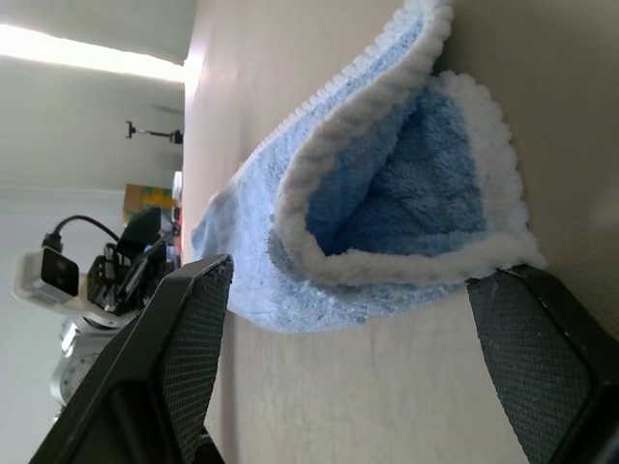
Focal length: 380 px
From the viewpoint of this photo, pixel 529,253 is 8.0 centimeters away.
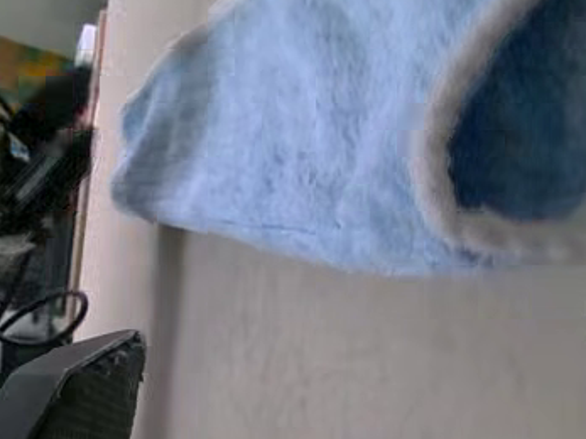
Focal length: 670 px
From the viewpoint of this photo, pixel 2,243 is 39.2 centimeters away.
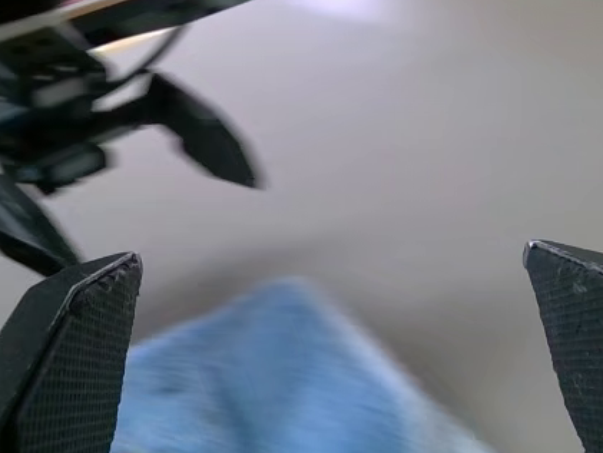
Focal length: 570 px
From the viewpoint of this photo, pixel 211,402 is 22.5 centimeters away.
